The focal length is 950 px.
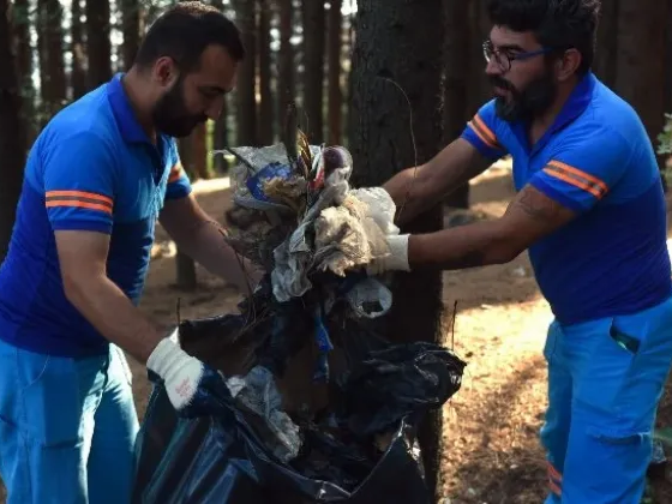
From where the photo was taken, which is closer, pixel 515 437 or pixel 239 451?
pixel 239 451

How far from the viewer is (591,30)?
3016mm

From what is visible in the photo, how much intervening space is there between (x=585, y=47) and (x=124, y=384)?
1.99 m

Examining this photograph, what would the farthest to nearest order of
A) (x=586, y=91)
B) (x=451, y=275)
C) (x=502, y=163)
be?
(x=502, y=163) → (x=451, y=275) → (x=586, y=91)

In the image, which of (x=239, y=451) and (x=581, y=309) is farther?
(x=581, y=309)

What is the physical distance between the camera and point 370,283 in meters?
2.76

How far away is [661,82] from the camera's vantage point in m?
10.1

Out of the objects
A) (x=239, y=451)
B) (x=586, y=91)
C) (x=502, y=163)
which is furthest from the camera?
(x=502, y=163)

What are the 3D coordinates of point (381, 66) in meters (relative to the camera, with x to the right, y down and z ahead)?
(0.16, -0.66, 3.39)

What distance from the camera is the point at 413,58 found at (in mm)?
3382

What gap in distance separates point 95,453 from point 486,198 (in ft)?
33.5

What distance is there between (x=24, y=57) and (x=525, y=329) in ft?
33.2

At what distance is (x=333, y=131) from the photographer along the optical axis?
18477mm

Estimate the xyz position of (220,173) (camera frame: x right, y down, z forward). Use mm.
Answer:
(-2759, -1872, 22625)

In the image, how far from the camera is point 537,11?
2942 millimetres

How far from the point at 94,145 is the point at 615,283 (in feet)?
5.55

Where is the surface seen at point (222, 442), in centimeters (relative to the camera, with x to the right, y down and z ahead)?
(-31, 52, 257)

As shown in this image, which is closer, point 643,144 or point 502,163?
point 643,144

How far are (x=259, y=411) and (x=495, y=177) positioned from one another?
13.2 metres

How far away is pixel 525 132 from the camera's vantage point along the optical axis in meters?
3.19

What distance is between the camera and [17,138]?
727 cm

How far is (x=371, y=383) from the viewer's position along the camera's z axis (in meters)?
2.82

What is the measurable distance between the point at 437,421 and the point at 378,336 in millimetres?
890
